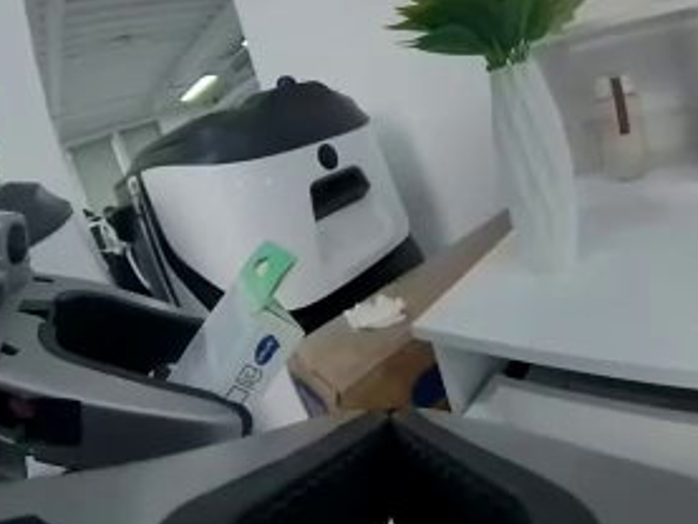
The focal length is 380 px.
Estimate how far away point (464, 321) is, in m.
0.347
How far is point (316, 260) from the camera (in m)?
0.709
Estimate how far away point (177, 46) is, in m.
3.709
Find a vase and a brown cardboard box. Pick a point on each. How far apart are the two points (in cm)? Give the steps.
Vase: pixel (527, 129), depth ≈ 33.1 cm
Brown cardboard box: pixel (343, 366), depth ≈ 46.8 cm
Offset in the image plane ≈ 33.0 cm
Depth offset = 46.8 - 33.1 = 13.7 cm
Total distance = √(offset in the image plane² + depth offset²) = √(33.0² + 13.7²) = 35.7 cm
